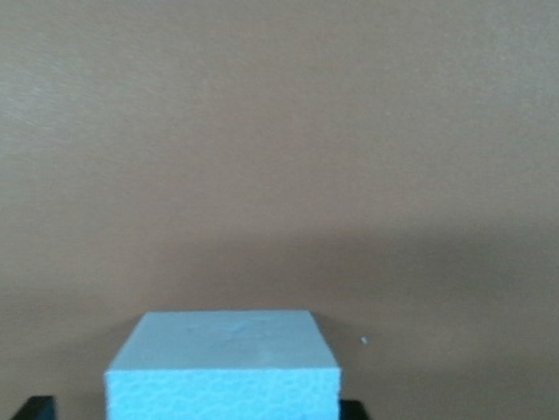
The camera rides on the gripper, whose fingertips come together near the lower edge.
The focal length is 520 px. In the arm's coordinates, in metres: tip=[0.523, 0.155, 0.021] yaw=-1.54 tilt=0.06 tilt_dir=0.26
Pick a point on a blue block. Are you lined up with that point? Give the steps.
Blue block: at (221, 417)
Where the gripper would land: (200, 415)
Error right in the picture ≈ 0.008 m
Error up in the picture ≈ 0.016 m
Picture right, in the arm's axes = (cos(yaw), sin(yaw)) = (cos(-1.54), sin(-1.54)) = (0.031, -1.000)
Picture up, in the arm's axes = (-sin(yaw), cos(yaw)) = (1.000, 0.031)
Move = error right × picture right + error up × picture up = 0.008 × (0.031, -1.000) + 0.016 × (1.000, 0.031) = (0.016, -0.008) m
Target = tip + move = (0.523, 0.155) + (0.016, -0.008) = (0.539, 0.147) m
Distance to move = √(0.016² + (-0.008)²) = 0.018 m
Lined up (within 0.02 m)? 0.018 < 0.02, so yes
